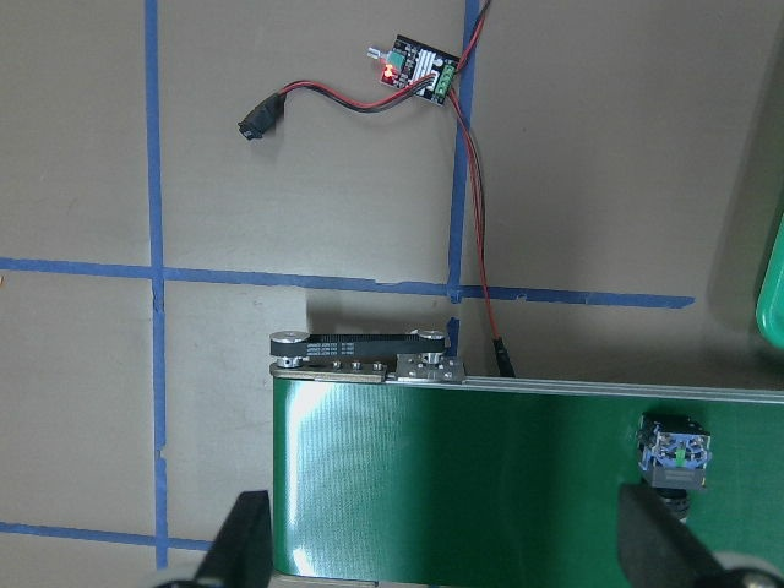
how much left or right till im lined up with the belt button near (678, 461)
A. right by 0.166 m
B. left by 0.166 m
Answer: A
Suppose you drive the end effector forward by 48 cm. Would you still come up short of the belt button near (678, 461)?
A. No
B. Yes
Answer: A
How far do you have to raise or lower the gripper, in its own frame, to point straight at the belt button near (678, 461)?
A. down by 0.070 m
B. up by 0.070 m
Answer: A
